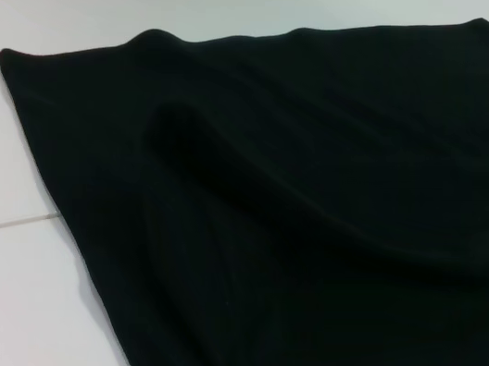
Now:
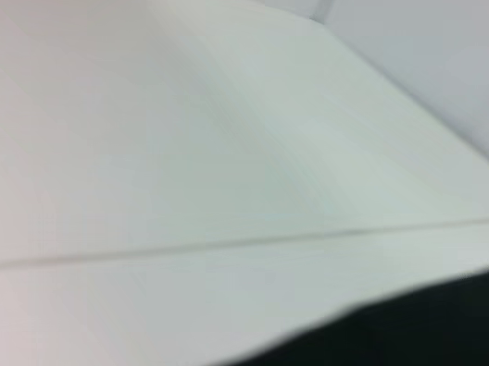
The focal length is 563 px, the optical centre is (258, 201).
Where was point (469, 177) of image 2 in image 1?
out of view
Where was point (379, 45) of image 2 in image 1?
out of view
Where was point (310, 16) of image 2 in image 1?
out of view
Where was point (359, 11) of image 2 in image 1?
out of view
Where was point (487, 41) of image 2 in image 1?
out of view
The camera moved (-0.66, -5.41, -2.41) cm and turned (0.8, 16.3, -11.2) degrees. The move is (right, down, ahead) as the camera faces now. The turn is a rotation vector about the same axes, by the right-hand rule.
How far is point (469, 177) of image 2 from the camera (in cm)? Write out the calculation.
Match in image 1: out of view, so can't triangulate
Estimated depth ≈ 79.6 cm
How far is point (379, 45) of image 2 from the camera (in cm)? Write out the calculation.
Match in image 1: out of view, so can't triangulate
Estimated depth ≈ 104.7 cm
